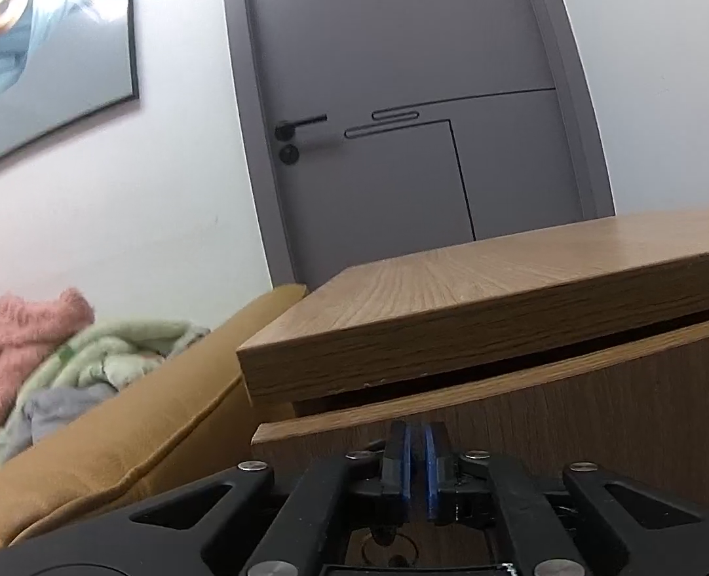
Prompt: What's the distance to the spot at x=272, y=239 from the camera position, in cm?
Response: Close to 117.9 centimetres.

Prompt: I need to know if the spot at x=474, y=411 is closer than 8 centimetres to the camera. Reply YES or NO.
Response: NO

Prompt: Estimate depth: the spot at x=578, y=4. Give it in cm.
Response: Depth: 104.5 centimetres.

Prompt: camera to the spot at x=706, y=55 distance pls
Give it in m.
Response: Maybe 0.652 metres.

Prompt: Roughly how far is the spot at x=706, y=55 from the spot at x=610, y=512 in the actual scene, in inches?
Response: Looks like 37.7 inches.

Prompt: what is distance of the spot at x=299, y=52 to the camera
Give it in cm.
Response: Roughly 120.3 centimetres from the viewpoint.

